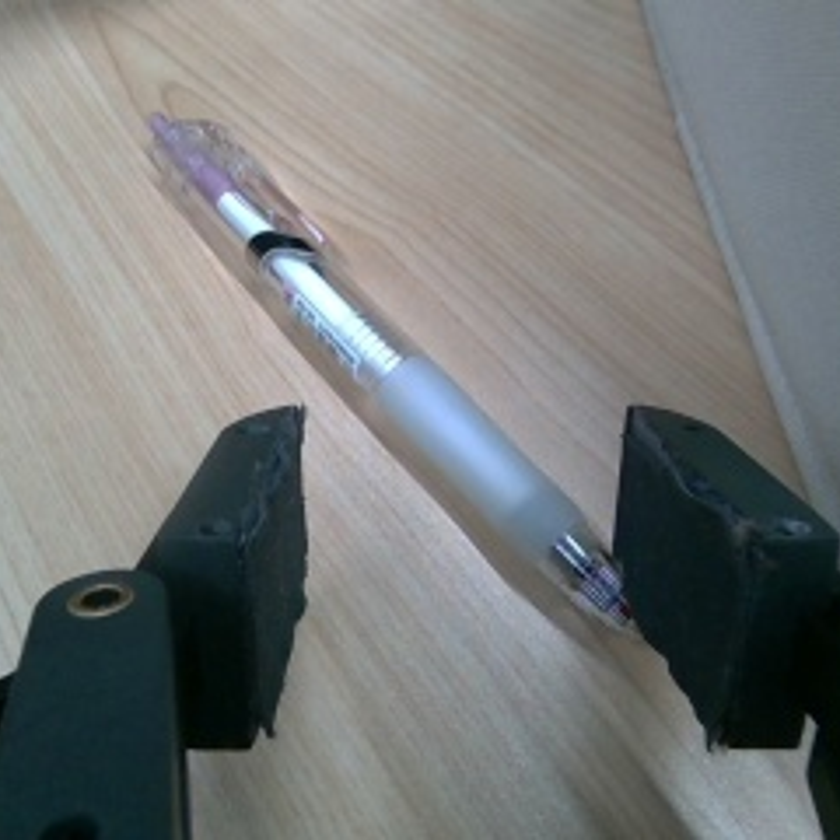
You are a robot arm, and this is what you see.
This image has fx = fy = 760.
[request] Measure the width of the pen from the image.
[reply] Around 1.5 centimeters, I'd say.
